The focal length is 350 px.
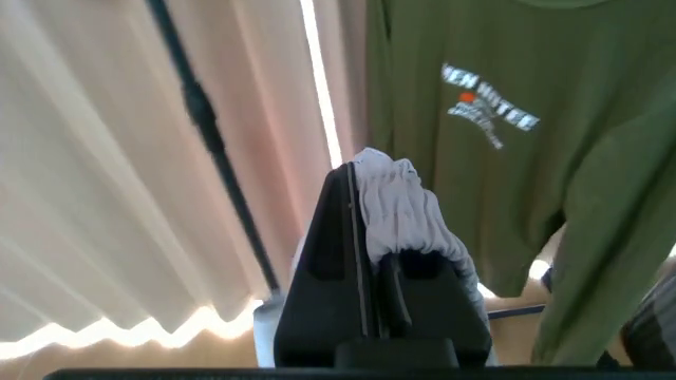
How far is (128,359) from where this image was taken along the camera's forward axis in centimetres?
101.6

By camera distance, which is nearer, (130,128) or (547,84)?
(547,84)

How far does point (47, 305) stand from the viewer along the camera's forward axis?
2.904 feet

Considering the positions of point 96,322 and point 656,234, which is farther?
point 96,322

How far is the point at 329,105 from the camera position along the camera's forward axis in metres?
0.572

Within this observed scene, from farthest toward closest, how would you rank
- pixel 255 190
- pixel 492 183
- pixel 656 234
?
pixel 255 190, pixel 492 183, pixel 656 234

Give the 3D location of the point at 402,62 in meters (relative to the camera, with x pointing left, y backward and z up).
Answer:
(-0.099, -0.512, 0.189)

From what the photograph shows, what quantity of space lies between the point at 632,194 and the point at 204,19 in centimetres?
52.9

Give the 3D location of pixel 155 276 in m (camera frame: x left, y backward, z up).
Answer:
(0.447, -0.847, -0.216)

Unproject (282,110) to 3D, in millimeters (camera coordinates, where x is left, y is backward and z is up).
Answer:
(91, -587, 135)

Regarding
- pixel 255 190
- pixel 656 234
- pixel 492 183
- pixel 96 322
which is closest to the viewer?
pixel 656 234

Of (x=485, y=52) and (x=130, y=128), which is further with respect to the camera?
(x=130, y=128)

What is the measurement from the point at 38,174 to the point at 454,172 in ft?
2.349

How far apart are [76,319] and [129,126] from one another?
70.8 cm

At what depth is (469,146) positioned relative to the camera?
47.8 centimetres

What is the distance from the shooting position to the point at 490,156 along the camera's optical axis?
0.448 m

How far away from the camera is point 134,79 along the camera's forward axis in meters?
0.547

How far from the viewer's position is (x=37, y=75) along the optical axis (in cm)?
48.5

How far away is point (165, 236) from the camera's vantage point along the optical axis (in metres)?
0.753

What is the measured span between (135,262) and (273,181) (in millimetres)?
411

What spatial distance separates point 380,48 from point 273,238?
0.462 m

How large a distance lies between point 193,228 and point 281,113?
14.08 inches

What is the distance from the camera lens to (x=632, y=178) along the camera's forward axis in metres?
0.291
